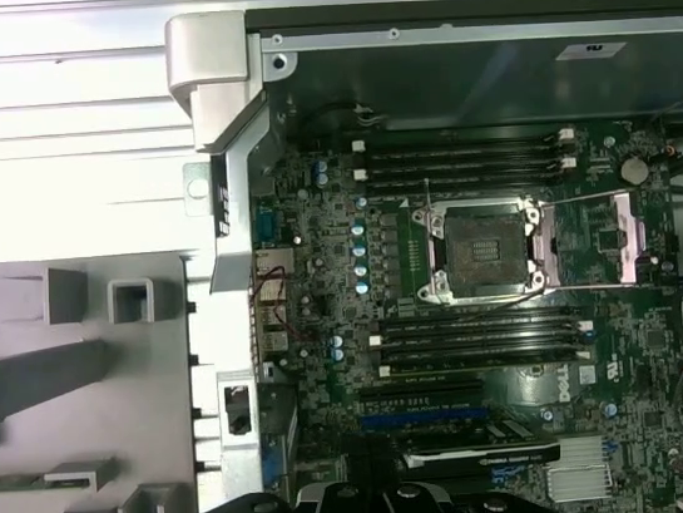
### The point at <192, 438> and the dark square socket at <480, 248>: distance in cm?
25.3

### How far does the camera sit from the dark square socket at <480, 248> in cm?
35.9

### Please determine how far apart the point at <11, 374> and the point at <108, 105> are. I need it in cm.
21.8

### How much distance separates the camera from the point at <11, 374> in cm?
24.9

### Answer this for the image: the point at <39, 398> closer to the camera than the point at <108, 474>? (Y/N)
Y

### which is deeper the point at <229, 412> or the point at <192, 438>
point at <192, 438>

